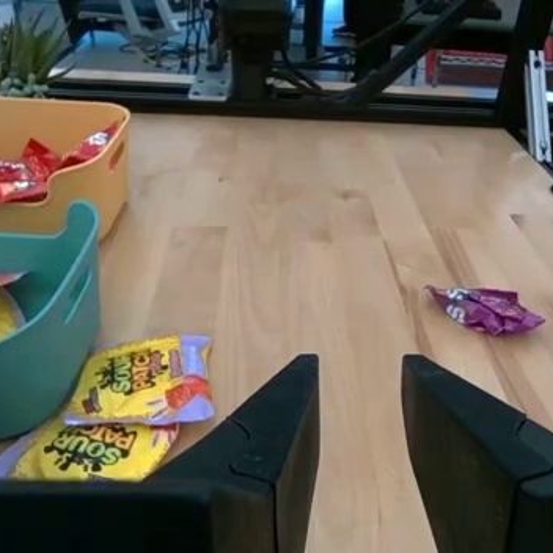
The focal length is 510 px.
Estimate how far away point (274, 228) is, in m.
0.465
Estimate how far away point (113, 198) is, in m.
0.428
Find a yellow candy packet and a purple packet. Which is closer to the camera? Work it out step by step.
Yellow candy packet: at (69, 453), depth ≈ 25.2 cm
Purple packet: at (487, 311), depth ≈ 37.1 cm
Depths: 25.2 < 37.1
Answer: yellow candy packet
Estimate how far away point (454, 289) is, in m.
0.412
